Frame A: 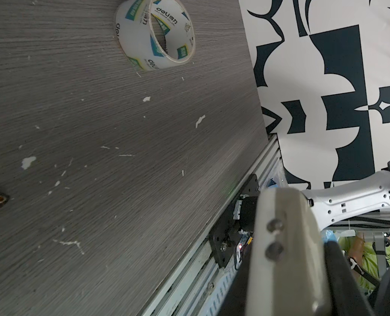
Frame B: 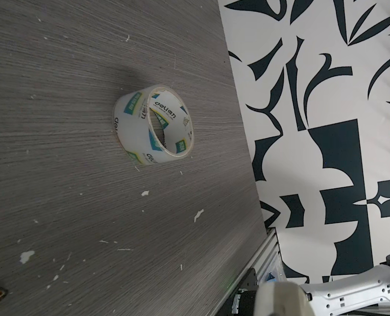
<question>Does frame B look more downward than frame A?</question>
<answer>no</answer>
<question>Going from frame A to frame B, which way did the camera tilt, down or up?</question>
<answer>up</answer>
